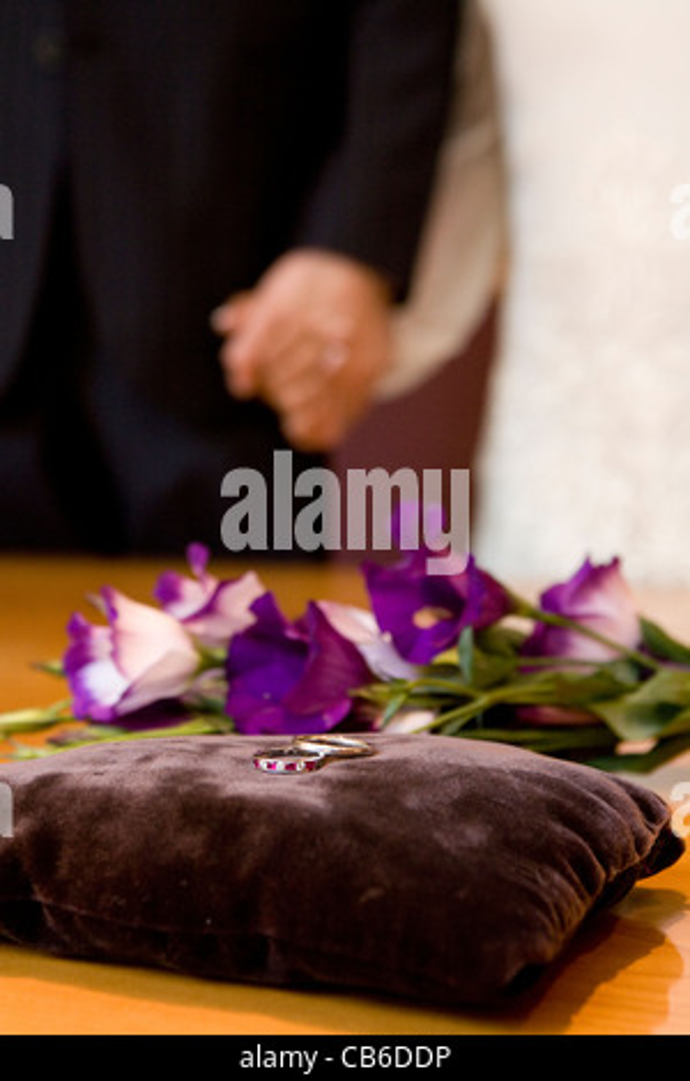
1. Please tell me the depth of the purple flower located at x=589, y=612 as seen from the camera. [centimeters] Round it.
70 centimeters
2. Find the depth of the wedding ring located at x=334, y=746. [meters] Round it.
0.59 meters
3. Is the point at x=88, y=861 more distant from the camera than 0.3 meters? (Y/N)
Y
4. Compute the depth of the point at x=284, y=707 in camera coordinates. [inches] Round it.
26 inches
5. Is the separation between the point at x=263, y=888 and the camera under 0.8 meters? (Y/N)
Y
